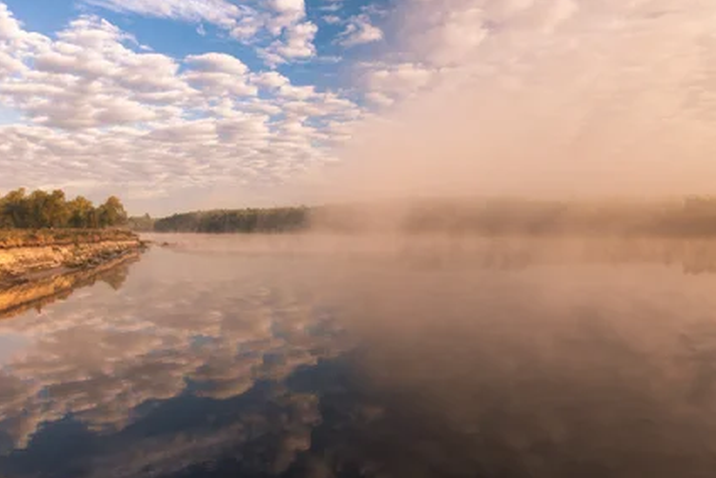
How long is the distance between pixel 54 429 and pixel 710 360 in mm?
36036

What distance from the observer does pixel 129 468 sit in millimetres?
15216

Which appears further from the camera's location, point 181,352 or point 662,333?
point 662,333

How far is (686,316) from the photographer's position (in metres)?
40.6

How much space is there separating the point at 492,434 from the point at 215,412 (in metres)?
12.3

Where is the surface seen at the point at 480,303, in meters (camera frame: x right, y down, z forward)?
(12.31, 6.76, 46.37)

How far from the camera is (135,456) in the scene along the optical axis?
16049 mm

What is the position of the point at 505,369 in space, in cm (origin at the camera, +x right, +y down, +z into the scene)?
(851, 771, 2643)

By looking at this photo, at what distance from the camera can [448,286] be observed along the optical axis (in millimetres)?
57851

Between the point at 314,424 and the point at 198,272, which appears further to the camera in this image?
the point at 198,272

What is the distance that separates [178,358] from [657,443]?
83.6 feet

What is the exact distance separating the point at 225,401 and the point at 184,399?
6.97 ft

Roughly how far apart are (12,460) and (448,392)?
62.2 ft

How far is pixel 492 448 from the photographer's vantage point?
57.0 feet

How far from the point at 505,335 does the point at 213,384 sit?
70.2 feet

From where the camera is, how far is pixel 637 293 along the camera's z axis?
52.5 metres

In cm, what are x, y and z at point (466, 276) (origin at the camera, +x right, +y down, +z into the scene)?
(1608, 588, 6819)

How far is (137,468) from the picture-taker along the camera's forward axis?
15.3 m

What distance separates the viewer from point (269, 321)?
3810 centimetres

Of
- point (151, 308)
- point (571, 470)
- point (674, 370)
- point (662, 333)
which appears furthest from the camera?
point (151, 308)

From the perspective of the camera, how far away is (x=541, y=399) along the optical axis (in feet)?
72.5

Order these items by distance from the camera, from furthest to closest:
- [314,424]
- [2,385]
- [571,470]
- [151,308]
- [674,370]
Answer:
[151,308] → [674,370] → [2,385] → [314,424] → [571,470]
